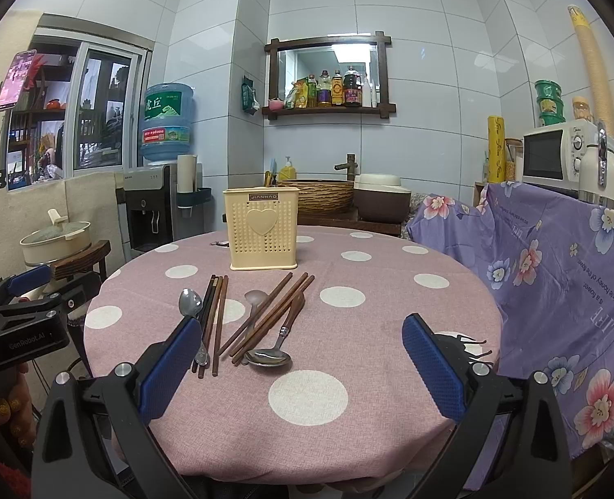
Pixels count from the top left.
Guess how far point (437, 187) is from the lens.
Roughly 125.8 cm from the viewpoint.
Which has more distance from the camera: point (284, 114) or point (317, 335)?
Point (284, 114), it's more distant.
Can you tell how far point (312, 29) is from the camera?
It's roughly 112.6 cm from the lens.
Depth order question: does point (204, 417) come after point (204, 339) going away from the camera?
Nope.
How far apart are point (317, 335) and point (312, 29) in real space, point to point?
Looks like 171.1 cm.
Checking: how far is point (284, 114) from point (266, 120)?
The distance is about 13.6 cm.
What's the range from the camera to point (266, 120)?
Close to 139.2 cm.
